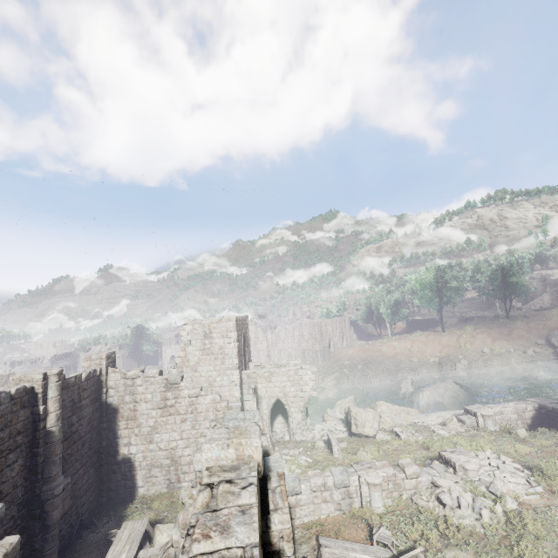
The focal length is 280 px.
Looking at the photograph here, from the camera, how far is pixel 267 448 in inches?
491

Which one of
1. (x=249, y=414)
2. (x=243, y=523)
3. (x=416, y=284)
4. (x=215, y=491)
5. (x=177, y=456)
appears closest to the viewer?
(x=243, y=523)

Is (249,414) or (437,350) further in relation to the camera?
(437,350)

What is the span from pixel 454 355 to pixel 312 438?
33.9m

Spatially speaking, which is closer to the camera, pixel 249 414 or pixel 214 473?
pixel 214 473

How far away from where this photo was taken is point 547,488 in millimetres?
11969

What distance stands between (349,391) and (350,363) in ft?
29.6

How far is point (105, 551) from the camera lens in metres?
12.6

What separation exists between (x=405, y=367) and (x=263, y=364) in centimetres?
2841

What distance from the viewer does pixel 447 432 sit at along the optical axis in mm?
18109

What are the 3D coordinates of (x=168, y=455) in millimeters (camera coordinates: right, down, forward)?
(-6584, 10540, 16656)

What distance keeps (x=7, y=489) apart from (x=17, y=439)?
63.6 inches

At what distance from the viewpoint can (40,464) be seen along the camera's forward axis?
1155cm

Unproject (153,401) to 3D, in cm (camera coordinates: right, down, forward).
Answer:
(-763, 747, 1702)

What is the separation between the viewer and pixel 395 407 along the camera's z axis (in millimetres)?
25484

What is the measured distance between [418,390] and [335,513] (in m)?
26.6

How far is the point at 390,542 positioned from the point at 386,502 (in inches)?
103

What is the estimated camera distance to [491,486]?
39.7ft

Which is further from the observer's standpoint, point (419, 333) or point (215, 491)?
point (419, 333)

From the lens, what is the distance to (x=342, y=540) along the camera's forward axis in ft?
36.7

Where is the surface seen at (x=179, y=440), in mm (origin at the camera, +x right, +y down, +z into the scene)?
(-6016, 9746, 16812)

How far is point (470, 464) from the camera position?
42.6ft

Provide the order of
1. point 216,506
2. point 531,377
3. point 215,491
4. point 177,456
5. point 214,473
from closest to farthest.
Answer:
1. point 216,506
2. point 215,491
3. point 214,473
4. point 177,456
5. point 531,377
